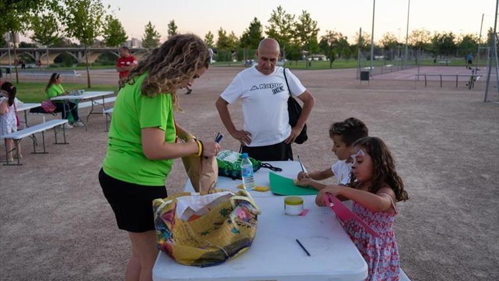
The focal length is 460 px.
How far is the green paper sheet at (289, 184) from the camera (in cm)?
298.5
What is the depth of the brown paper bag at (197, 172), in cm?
269.7
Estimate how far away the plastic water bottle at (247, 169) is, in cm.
306.4
